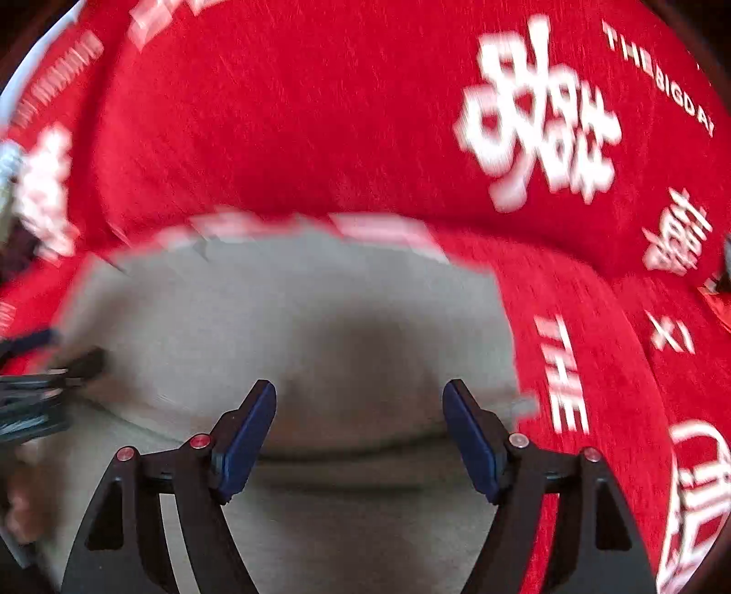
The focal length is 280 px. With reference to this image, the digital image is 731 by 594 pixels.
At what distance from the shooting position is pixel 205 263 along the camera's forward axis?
248mm

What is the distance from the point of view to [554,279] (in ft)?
0.789

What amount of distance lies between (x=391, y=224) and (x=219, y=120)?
208mm

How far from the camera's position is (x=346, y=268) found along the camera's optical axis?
8.93 inches

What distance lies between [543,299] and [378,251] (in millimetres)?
161

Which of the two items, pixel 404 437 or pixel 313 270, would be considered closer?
pixel 404 437

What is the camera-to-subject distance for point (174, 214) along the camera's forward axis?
281mm

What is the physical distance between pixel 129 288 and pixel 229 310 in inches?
5.74

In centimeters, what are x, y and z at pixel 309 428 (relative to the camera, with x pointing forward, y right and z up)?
(13.9, -2.6, -6.2)

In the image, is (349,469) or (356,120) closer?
(349,469)

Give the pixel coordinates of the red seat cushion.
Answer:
(607, 365)

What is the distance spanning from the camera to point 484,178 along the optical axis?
21.6 centimetres

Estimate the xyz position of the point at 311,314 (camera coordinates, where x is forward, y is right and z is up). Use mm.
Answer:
(195, -33, -2)

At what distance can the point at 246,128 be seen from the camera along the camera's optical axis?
0.201 metres

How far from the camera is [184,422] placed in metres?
0.137

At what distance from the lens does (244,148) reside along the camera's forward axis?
21.6 cm

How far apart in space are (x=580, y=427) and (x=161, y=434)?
0.894 ft
